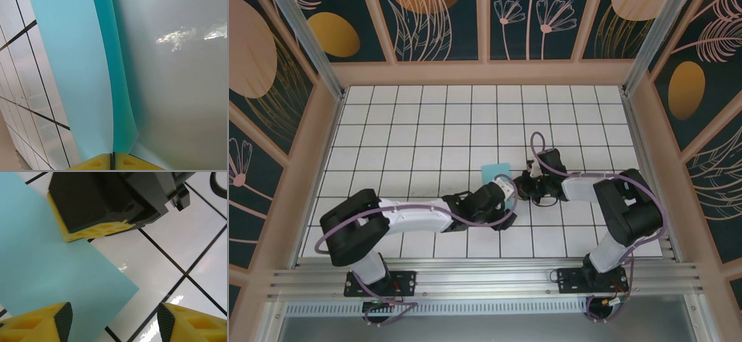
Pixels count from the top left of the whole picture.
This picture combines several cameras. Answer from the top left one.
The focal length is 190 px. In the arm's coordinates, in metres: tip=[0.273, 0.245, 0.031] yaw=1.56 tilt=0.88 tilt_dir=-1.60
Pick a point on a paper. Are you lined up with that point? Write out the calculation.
Paper: pixel (70, 63)
Where the gripper would land, going straight down: (138, 146)
Error right in the picture ≈ -0.063 m
Error up in the picture ≈ 0.033 m
Picture right, in the arm's axes = (cos(yaw), sin(yaw)) = (cos(1.56), sin(1.56)) = (0.011, 1.000)
Picture up, in the arm's axes = (-sin(yaw), cos(yaw)) = (-1.000, 0.011)
Move = error right × picture right + error up × picture up = -0.063 × (0.011, 1.000) + 0.033 × (-1.000, 0.011) = (-0.034, -0.063) m
New position = tip + move = (0.273, 0.245) + (-0.034, -0.063) = (0.239, 0.182) m
Distance to move = √((-0.034)² + (-0.063)²) = 0.072 m
Lined up (within 0.02 m)? 0.072 ≥ 0.02, so no
